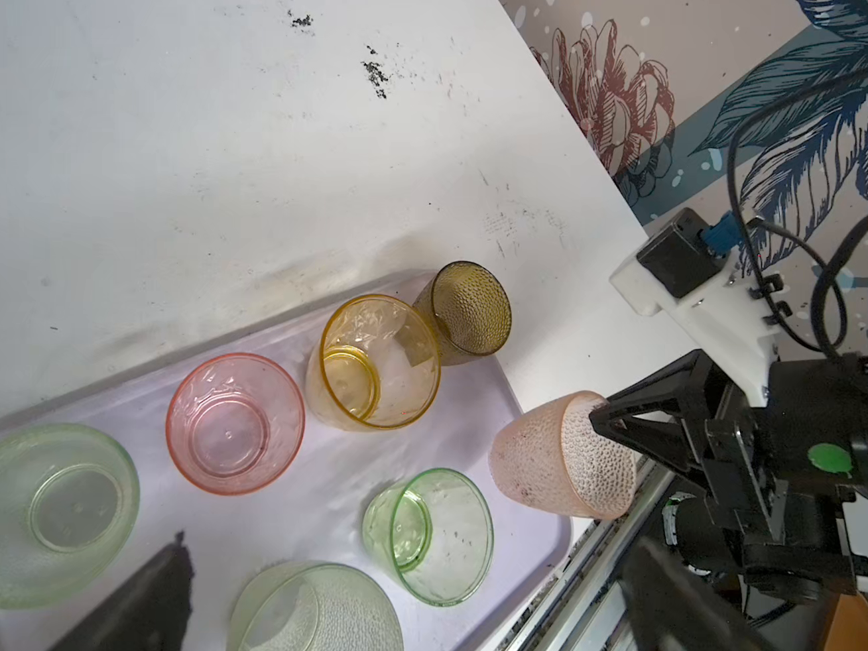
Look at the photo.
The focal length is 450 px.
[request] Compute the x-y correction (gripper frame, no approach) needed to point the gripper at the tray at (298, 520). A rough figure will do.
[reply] left by 8 cm, down by 18 cm
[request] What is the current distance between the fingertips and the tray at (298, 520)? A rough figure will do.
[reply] 26 cm
